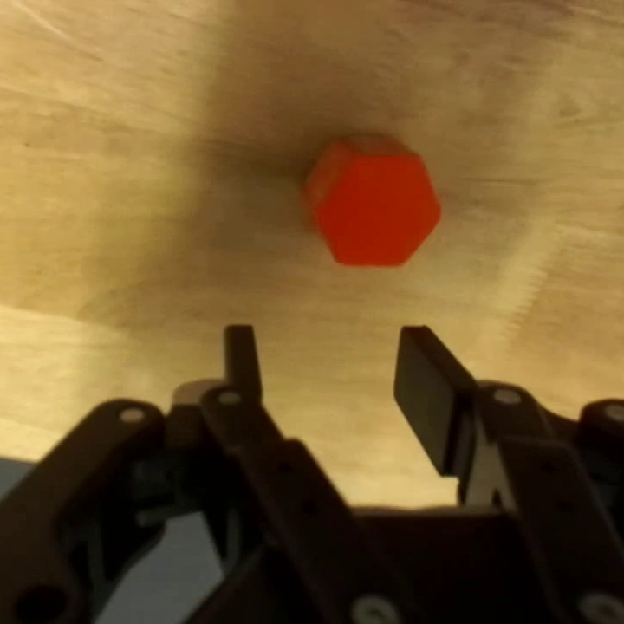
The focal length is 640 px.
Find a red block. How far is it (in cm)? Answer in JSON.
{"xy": [380, 211], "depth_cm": 17.9}
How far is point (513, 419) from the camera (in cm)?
11.7
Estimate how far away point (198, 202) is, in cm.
21.6
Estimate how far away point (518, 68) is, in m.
0.199
